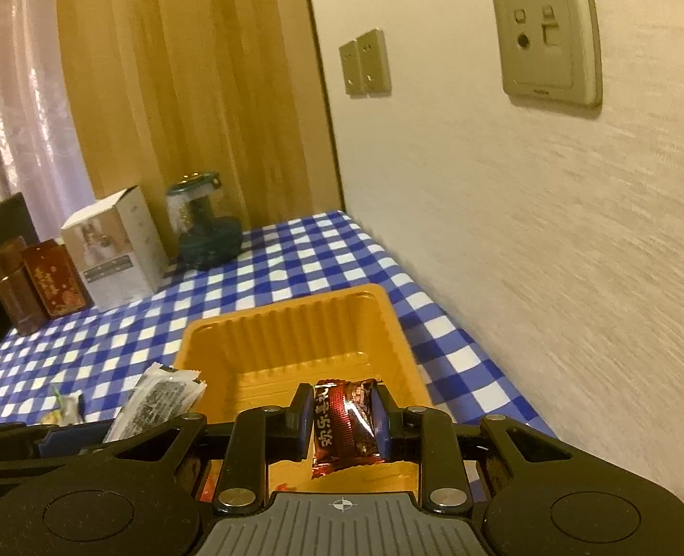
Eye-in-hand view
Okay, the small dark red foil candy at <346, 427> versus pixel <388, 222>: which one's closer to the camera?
the small dark red foil candy at <346, 427>
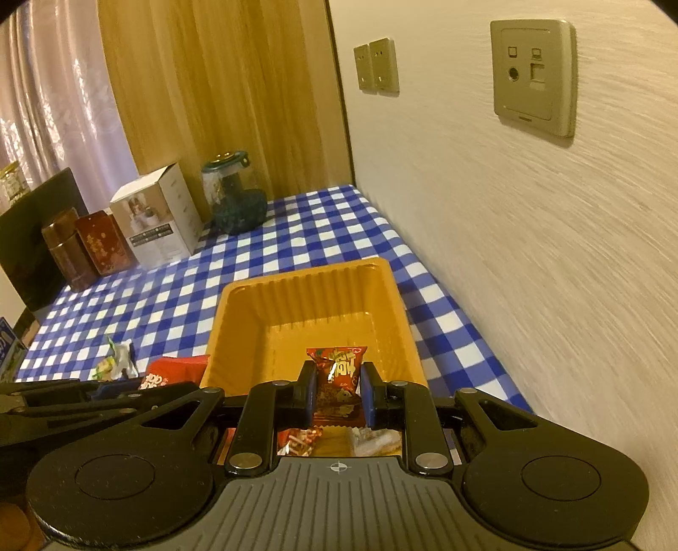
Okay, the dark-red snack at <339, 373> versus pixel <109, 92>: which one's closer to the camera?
the dark-red snack at <339, 373>
